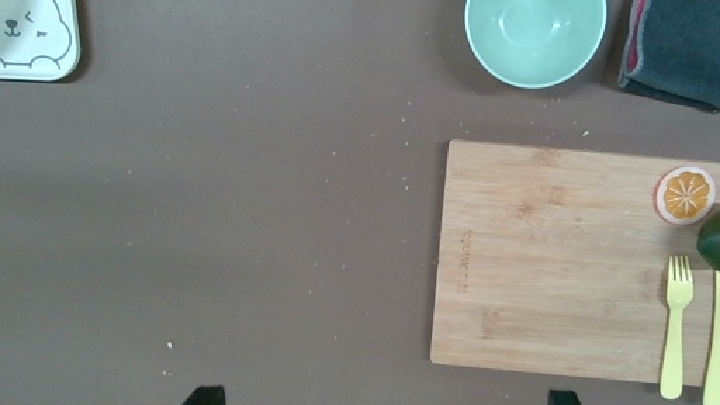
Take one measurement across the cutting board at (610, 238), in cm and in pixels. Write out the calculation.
True span ≈ 23.6 cm
Edge pixels: (598, 377), (618, 154)
Apparent span = sqrt((618 - 598)^2 + (377 - 154)^2) = 224 px
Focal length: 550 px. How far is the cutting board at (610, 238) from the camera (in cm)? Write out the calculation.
Depth = focal length * true span / apparent span = 550 * 23.6 / 224 = 57.9 cm
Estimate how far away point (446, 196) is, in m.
0.536
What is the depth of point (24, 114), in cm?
55.3
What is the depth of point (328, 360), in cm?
59.8
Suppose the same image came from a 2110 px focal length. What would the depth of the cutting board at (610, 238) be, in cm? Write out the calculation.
Depth = focal length * true span / apparent span = 2110 * 23.6 / 224 = 222.3 cm
